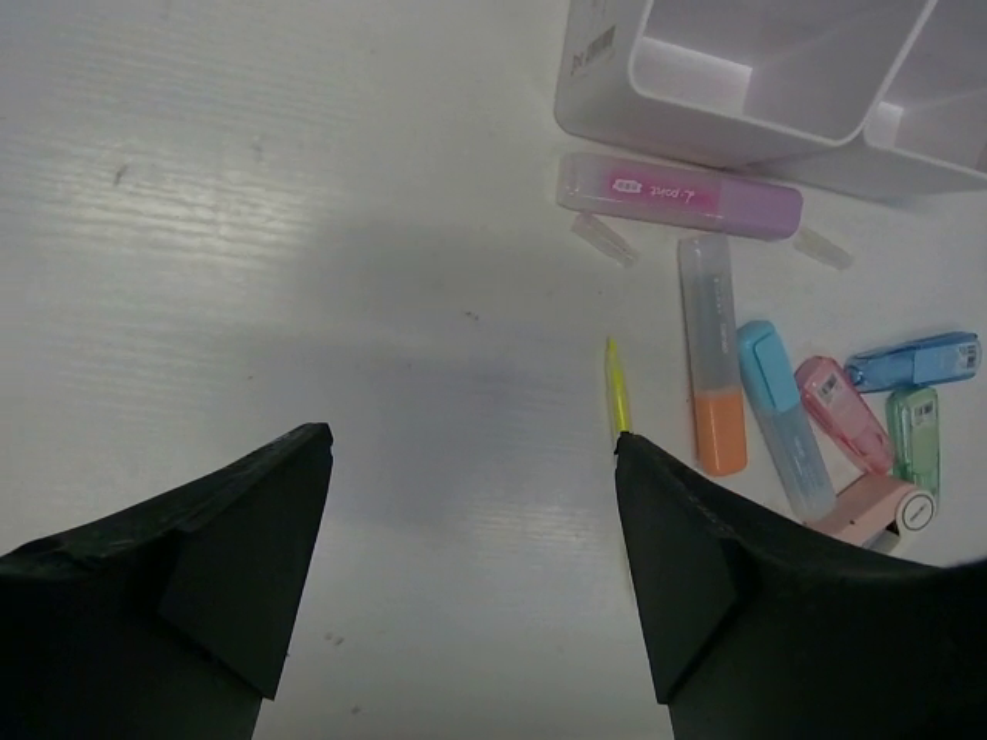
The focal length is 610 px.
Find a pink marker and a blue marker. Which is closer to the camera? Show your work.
Pink marker: at (597, 184), depth ≈ 25.6 cm
Blue marker: at (944, 358), depth ≈ 32.6 cm
Depths: 25.6 < 32.6
Closer: pink marker
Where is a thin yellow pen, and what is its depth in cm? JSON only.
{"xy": [619, 401], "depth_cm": 28.8}
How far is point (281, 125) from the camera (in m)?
0.23
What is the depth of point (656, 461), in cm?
11.8
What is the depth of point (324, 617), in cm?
27.3
